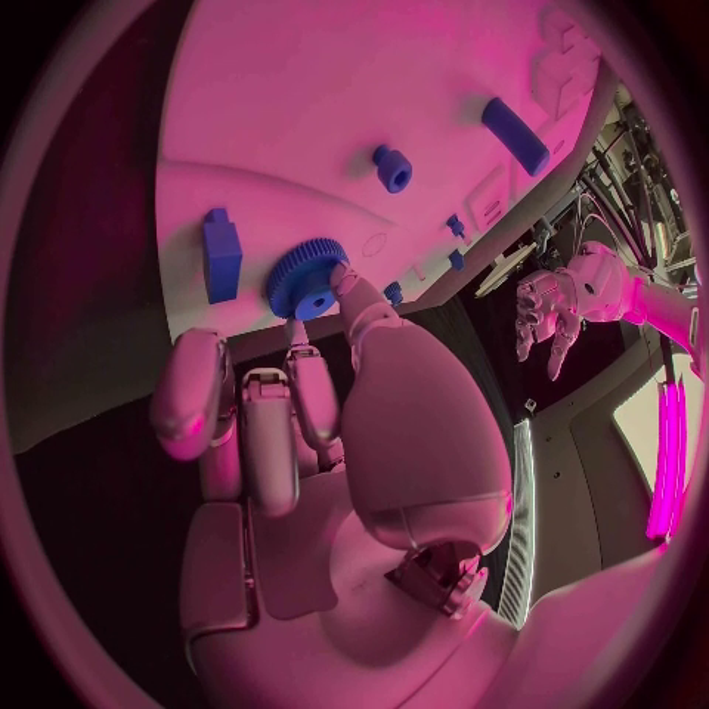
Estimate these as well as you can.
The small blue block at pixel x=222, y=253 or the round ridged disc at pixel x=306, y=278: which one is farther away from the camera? the round ridged disc
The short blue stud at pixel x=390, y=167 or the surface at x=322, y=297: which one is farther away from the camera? the surface at x=322, y=297
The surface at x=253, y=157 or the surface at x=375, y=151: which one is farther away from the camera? the surface at x=375, y=151
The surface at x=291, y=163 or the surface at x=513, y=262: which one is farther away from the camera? the surface at x=513, y=262
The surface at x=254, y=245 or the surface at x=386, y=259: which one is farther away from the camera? the surface at x=386, y=259
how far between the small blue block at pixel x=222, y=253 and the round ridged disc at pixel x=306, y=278 6.1 centimetres
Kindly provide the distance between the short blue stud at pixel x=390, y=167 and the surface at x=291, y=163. 3.7 centimetres
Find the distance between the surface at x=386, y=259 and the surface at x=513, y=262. 151.9 centimetres
